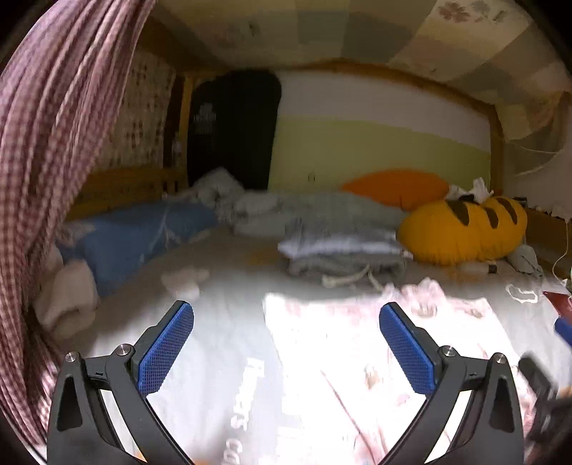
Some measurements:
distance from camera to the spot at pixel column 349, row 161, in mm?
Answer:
1089
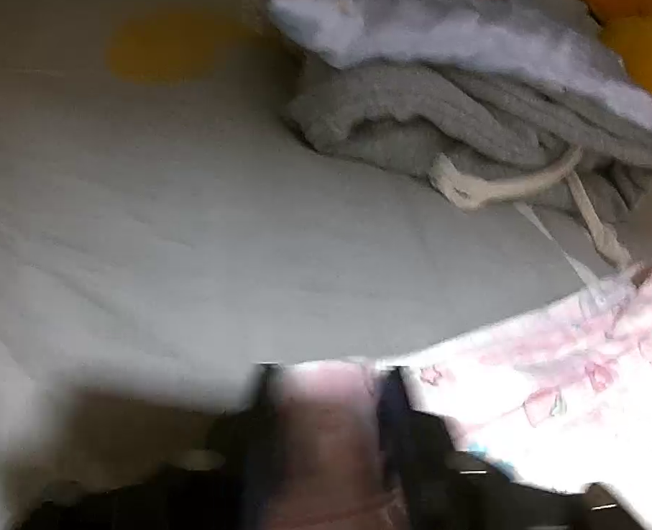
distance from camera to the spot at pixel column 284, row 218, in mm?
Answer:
178
